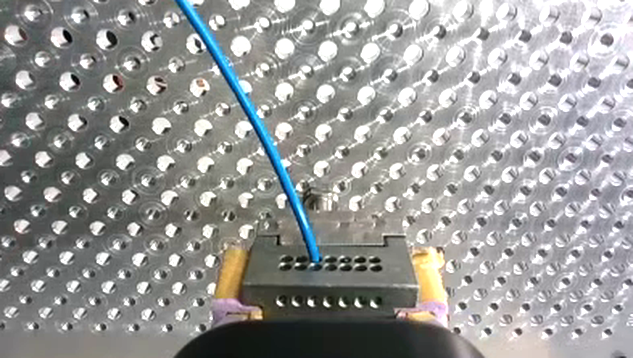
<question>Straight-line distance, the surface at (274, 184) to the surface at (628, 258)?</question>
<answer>It comes to 0.220 m.</answer>
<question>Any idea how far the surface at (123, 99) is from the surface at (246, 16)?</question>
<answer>They're about 0.074 m apart.</answer>
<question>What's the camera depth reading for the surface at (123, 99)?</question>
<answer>That's 0.242 m.</answer>
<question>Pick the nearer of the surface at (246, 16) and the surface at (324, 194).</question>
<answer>Pretty sure it's the surface at (246, 16).</answer>
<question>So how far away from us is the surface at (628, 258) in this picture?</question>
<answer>The camera is 0.292 m from the surface at (628, 258).</answer>
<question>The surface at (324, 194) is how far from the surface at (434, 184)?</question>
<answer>Approximately 0.061 m.</answer>
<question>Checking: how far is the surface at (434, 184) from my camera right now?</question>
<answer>Its depth is about 0.267 m.</answer>
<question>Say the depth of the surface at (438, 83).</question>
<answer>Approximately 0.243 m.</answer>
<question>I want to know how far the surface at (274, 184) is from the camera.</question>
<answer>The camera is 0.264 m from the surface at (274, 184).</answer>
